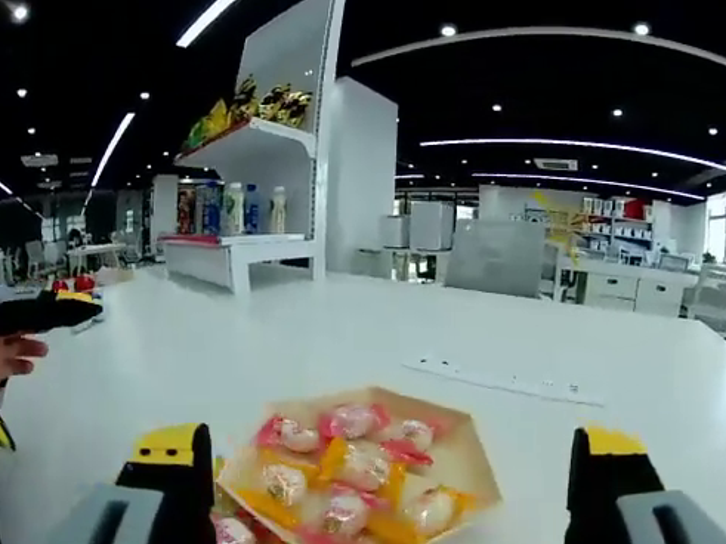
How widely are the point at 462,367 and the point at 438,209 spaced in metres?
2.132

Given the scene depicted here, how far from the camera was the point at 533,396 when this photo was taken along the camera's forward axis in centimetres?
33.0

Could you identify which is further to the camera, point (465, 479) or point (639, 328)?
point (639, 328)

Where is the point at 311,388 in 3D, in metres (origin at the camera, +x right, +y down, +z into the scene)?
(-0.068, 0.147, 0.376)

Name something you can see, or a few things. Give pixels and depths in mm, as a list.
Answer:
- power strip (501, 382): 375 mm

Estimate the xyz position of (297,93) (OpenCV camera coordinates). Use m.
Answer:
(-0.253, -0.662, 1.011)

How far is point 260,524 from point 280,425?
107 mm

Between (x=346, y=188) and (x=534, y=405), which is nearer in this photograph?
(x=534, y=405)

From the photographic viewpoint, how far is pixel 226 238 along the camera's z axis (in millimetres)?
846

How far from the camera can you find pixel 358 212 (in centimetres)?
312.0

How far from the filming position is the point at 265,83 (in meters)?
1.223

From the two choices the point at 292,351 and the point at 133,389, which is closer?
the point at 133,389

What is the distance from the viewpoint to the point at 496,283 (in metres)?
1.323

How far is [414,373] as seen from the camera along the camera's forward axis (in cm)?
42.0

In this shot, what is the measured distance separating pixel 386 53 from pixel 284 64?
6.428 ft

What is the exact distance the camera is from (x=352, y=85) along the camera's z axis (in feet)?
9.414

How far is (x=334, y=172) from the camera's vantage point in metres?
2.813

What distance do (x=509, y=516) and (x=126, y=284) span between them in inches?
54.12
